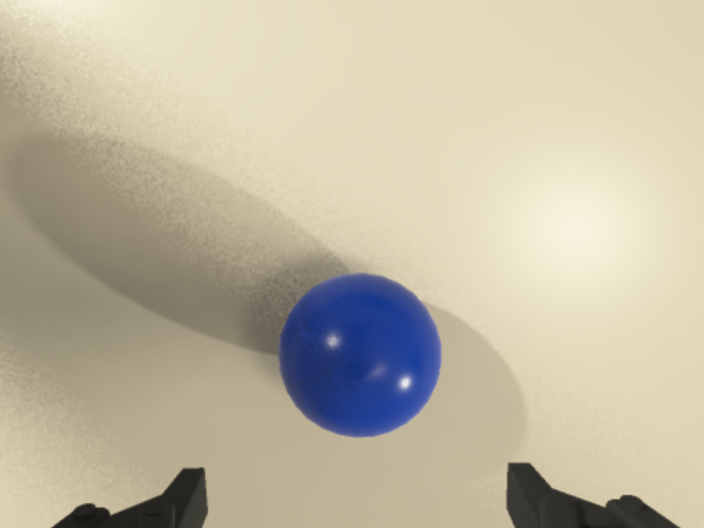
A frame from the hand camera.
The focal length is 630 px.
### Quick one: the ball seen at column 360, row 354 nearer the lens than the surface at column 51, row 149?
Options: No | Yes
Yes

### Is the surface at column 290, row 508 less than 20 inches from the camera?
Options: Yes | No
Yes

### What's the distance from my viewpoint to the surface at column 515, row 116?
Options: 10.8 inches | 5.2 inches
10.8 inches

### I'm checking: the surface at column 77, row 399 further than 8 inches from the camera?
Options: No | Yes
Yes

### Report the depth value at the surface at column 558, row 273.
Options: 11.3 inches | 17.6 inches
11.3 inches

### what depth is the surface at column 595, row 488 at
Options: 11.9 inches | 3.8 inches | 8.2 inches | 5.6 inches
11.9 inches

